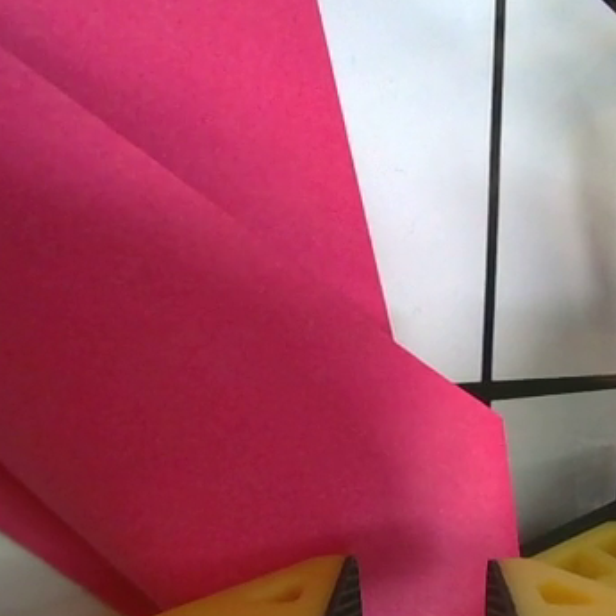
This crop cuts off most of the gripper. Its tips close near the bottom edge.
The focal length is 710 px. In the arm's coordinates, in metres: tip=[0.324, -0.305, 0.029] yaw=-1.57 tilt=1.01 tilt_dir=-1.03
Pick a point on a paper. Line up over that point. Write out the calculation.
Paper: at (113, 258)
Going straight down, the gripper lands at: (357, 571)
Error right in the image ≈ -0.034 m
Error up in the image ≈ 0.043 m
Image right, in the arm's axes = (cos(yaw), sin(yaw)) = (cos(-1.57), sin(-1.57)) = (0.001, -1.000)
Image up, in the arm's axes = (-sin(yaw), cos(yaw)) = (1.000, 0.001)
Move = error right × image right + error up × image up = -0.034 × (0.001, -1.000) + 0.043 × (1.000, 0.001) = (0.043, 0.034) m
Goal = tip + move = (0.324, -0.305) + (0.043, 0.034) = (0.367, -0.271) m
Length of the move = √(0.043² + 0.034²) = 0.055 m
Lined up already (within 0.02 m)? 0.055 ≥ 0.02, so no
